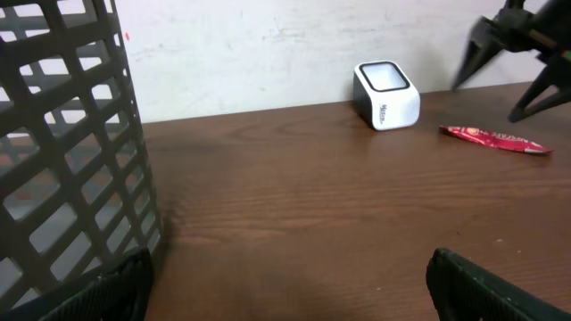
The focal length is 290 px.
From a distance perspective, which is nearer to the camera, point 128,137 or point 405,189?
point 128,137

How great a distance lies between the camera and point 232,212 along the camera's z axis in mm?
358

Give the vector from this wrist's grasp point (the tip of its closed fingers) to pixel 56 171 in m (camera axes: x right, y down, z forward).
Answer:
(-0.116, -0.028, 0.050)

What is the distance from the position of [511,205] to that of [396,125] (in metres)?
0.21

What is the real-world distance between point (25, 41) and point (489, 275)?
0.638ft

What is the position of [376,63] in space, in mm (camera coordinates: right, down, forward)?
(167, -181, 538)

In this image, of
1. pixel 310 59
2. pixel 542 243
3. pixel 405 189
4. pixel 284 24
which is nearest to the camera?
pixel 542 243

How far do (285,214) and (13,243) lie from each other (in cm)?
25.6

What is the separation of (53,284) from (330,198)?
0.28 metres

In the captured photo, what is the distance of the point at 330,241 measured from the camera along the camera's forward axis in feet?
1.03

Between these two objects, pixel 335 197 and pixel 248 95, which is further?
pixel 248 95

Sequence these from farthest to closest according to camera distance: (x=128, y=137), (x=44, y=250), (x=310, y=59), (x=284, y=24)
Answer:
(x=310, y=59), (x=284, y=24), (x=128, y=137), (x=44, y=250)

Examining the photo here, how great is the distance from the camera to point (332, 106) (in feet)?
2.00

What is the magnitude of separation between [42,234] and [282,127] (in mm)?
423

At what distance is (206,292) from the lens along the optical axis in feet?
0.89

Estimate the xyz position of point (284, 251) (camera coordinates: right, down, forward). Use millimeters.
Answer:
(-3, 96, 304)

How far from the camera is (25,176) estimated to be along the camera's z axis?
129 mm

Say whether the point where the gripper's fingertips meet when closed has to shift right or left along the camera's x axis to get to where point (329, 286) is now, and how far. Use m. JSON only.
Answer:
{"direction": "right", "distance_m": 0.040}

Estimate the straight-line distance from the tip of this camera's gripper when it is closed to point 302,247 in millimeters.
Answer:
222

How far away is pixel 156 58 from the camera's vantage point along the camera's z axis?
53.6 centimetres

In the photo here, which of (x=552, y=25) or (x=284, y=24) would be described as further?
(x=284, y=24)

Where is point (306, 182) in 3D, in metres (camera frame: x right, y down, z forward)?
(0.026, 0.030, 0.402)

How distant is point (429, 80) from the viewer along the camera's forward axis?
0.63 metres

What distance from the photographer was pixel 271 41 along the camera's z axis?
54.4 cm

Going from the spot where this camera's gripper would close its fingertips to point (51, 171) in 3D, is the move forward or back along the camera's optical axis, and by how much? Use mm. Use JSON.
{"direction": "forward", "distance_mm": 48}

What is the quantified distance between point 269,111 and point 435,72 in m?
0.37

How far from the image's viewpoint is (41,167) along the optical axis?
137 millimetres
